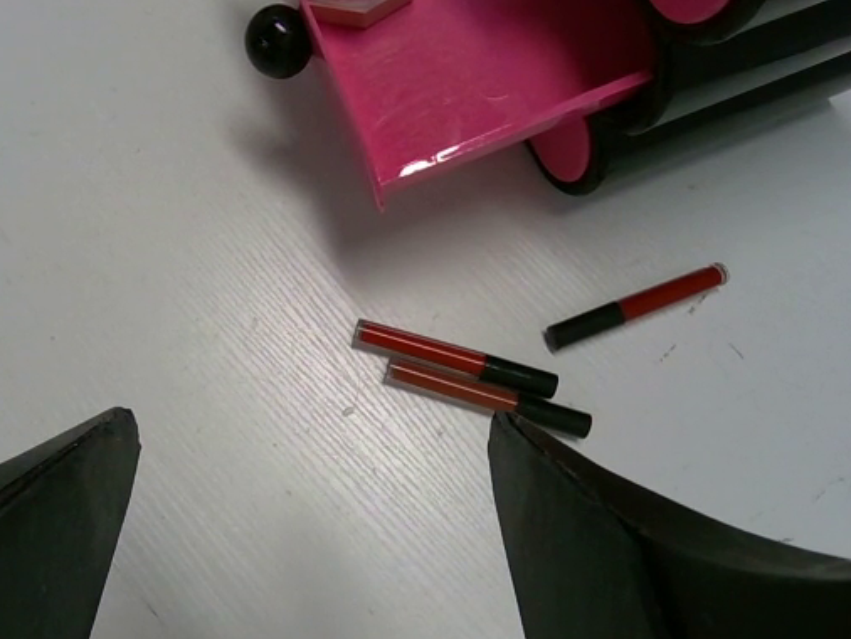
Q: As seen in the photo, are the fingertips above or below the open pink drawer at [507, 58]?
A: below
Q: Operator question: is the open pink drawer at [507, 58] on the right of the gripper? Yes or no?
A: yes
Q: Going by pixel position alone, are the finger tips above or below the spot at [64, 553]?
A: above
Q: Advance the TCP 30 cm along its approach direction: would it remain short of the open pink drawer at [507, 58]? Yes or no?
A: no
